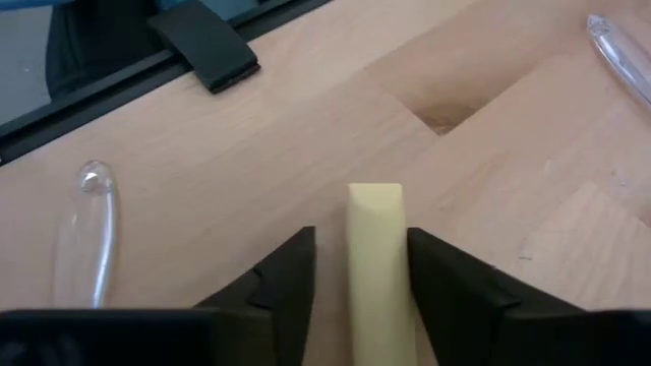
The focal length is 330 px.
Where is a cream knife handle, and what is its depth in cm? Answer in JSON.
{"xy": [376, 255], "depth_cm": 9.0}
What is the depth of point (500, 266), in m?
0.10
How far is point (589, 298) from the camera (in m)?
0.10
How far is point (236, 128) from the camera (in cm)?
11.7
